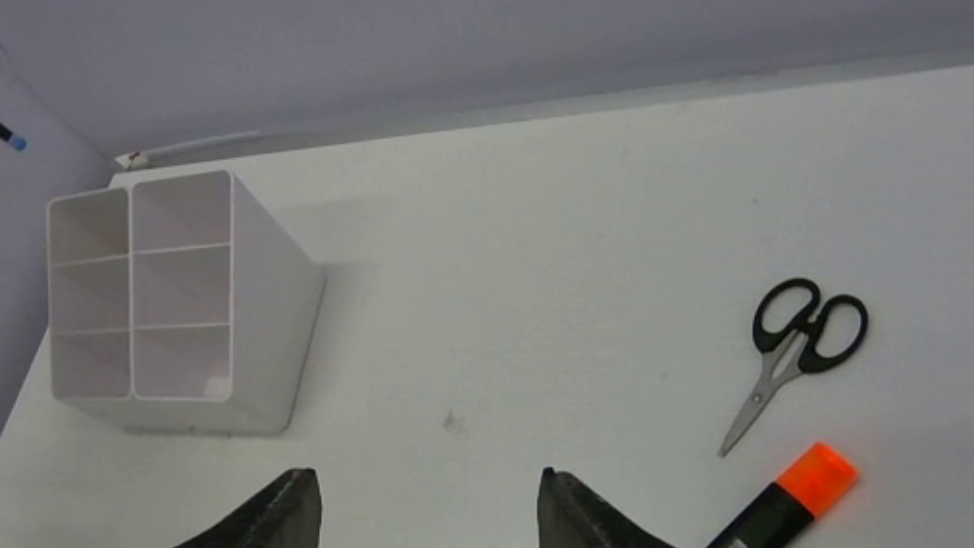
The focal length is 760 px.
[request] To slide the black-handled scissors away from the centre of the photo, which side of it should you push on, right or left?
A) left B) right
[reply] A
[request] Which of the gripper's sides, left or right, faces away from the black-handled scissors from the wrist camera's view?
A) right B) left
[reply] B
